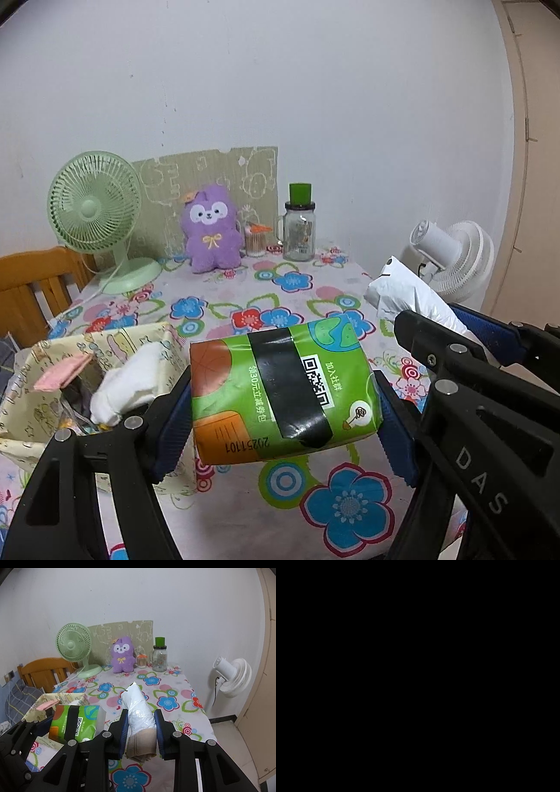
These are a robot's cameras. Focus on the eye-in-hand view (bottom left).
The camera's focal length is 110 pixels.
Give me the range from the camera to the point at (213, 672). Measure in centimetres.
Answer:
Its depth is about 75 cm.
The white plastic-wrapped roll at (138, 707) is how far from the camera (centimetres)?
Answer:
Around 11 cm.
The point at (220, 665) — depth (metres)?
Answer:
Estimated at 0.56 m.
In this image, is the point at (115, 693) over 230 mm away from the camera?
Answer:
yes
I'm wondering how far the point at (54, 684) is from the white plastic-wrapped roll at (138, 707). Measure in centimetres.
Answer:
107 cm or so.
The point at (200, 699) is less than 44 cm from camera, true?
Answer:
no
